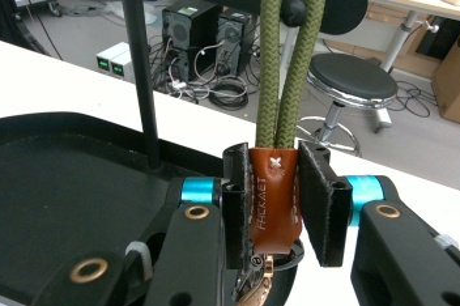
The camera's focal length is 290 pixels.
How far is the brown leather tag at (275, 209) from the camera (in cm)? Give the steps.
Real span ≈ 3.2 cm
Opposite edges: (275, 149), (276, 252)
Span in pixels = √((276 − 275)² + (252 − 149)²) = 103 px
Distance = focal length × real span / span in pixels = 290 × 3.2 / 103 = 9.0 cm
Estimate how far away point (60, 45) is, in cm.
166.3
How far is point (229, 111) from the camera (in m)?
1.49
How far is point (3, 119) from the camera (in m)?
0.25
